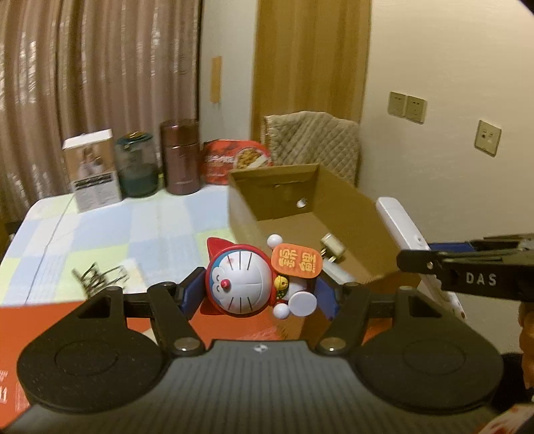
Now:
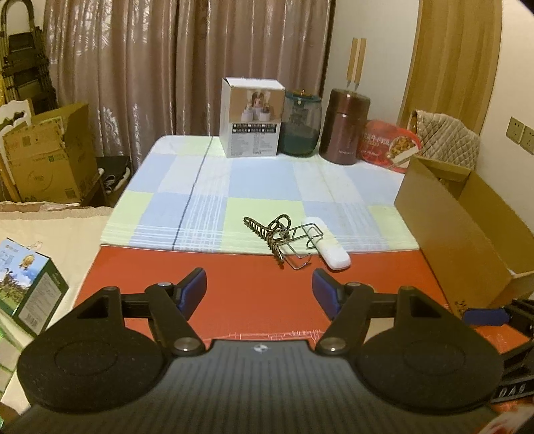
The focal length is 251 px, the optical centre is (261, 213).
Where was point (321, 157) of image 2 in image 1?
[165, 192]
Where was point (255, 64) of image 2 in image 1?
[130, 104]
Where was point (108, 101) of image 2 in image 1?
[11, 166]
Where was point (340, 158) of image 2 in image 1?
[182, 188]
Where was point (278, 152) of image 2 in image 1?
[123, 197]
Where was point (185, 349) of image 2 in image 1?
on the gripper
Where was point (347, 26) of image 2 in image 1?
[210, 46]
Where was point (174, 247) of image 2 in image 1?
[26, 303]
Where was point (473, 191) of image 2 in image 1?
[325, 187]
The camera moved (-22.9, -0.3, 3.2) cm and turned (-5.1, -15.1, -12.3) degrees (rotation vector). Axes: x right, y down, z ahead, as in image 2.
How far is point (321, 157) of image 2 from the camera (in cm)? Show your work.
Same point in image 1: (165, 192)
Lens distortion: too large to triangulate
Depth ≈ 66.4 cm
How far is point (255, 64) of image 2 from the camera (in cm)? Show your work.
Same point in image 1: (130, 104)
Lens distortion: too large to triangulate
Depth ≈ 124.7 cm
